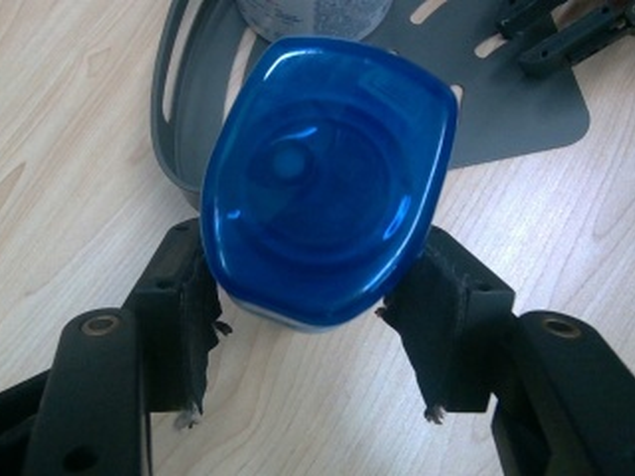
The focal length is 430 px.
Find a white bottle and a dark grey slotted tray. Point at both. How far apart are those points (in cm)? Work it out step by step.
White bottle: at (338, 22), depth: about 21.8 cm
Dark grey slotted tray: at (522, 114), depth: about 22.9 cm
Difference across the image: about 11.0 cm
Depth difference = 22.9 - 21.8 = 1.1 cm
Distance = sqrt(difference across the image^2 + depth difference^2) = sqrt(11.0^2 + 1.1^2) = 11.1 cm
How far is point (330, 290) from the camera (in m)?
0.072
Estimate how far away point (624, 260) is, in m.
0.212
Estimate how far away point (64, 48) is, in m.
0.258
